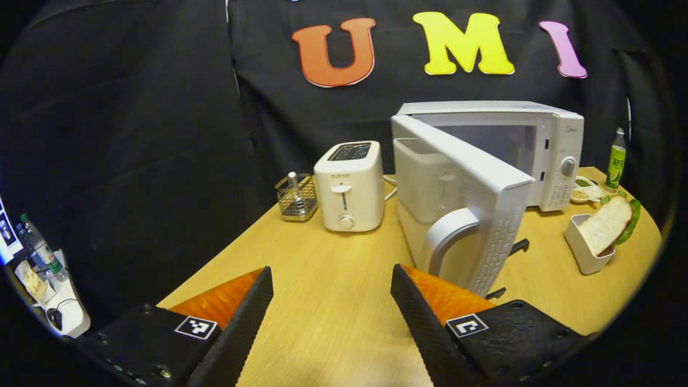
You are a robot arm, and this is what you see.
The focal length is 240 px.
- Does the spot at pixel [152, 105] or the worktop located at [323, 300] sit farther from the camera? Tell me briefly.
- The spot at pixel [152, 105] is farther.
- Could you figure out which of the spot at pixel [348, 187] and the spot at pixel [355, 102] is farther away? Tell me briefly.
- I think the spot at pixel [355, 102].
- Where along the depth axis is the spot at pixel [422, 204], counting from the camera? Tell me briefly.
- Close to 306 mm.
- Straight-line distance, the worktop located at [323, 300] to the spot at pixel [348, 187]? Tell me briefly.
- Estimated: 229 mm.
